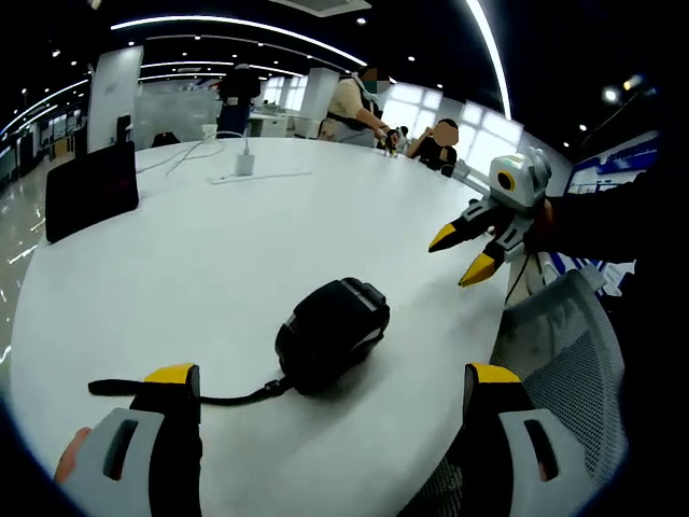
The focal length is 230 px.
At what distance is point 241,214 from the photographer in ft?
1.154

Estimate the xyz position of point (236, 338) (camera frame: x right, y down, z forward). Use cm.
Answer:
(-9.3, 6.9, 18.4)

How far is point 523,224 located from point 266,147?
2.939ft

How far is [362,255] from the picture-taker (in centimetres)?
34.4

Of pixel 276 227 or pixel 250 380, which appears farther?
pixel 276 227

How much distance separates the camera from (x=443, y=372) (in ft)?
0.685

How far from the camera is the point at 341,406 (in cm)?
16.1

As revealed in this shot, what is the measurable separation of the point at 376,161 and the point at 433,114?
478.9 centimetres

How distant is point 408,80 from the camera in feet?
13.786

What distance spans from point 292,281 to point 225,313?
89mm

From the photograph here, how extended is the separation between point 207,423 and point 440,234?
331 mm

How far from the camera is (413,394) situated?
0.183m

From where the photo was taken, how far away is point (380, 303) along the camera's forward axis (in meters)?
0.147

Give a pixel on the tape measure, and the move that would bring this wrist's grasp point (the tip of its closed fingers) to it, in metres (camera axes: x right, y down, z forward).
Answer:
[331, 331], offset (-0.008, -0.019, 0.011)

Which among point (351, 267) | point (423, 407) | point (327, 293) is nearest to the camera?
point (327, 293)

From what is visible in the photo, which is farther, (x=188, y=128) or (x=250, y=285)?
(x=188, y=128)

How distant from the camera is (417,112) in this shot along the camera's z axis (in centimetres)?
451.5

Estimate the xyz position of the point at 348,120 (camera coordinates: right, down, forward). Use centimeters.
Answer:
(6.5, -99.4, 137.4)
